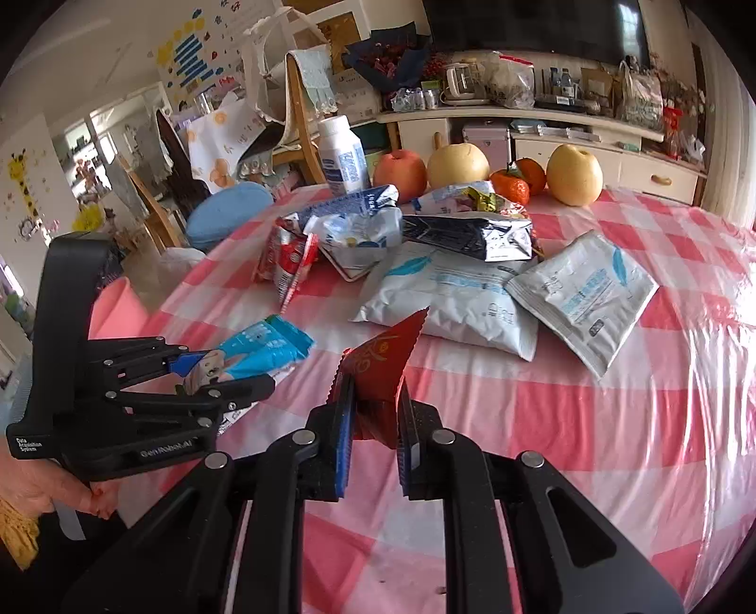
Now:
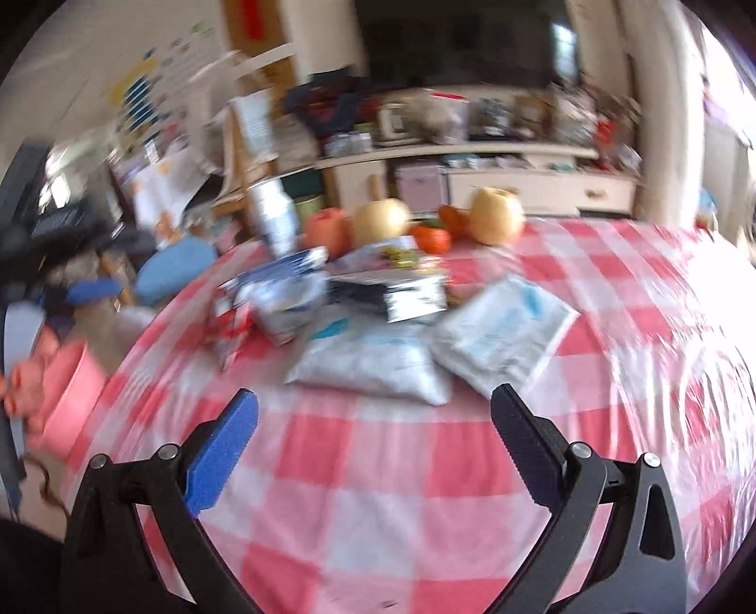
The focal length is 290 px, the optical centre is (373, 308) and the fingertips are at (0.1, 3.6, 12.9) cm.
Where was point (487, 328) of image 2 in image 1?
[575, 284]
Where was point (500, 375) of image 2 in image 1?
[590, 336]
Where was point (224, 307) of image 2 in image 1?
[285, 240]
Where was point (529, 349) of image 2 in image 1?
[617, 314]
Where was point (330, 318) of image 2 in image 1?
[406, 256]
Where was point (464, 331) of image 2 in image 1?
[554, 284]
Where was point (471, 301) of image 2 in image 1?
[558, 254]
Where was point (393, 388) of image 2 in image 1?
[481, 335]
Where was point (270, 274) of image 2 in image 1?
[339, 207]
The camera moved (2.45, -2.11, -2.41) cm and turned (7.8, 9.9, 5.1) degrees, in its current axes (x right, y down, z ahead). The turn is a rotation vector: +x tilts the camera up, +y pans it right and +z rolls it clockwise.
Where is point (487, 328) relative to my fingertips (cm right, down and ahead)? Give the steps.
Same point in image 1: (575, 284)
Lens distortion: too large to triangulate
Depth: about 23.0 cm
Right of the camera: about 9.5 cm
Down from the camera: about 1.7 cm
Offset = (right, down, depth) - fingertips = (9.5, 1.7, 23.0) - (0.1, 3.6, 12.9) = (9.4, -1.9, 10.1) cm
Between the fingers? no
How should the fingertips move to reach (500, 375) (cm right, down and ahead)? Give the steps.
Same point in image 1: (590, 336)
Lens distortion: too large to triangulate
Depth: about 19.8 cm
Right of the camera: about 9.5 cm
Down from the camera: about 5.1 cm
Offset = (right, down, depth) - fingertips = (9.5, 5.1, 19.8) - (0.1, 3.6, 12.9) = (9.4, 1.5, 6.9) cm
Between the fingers? no
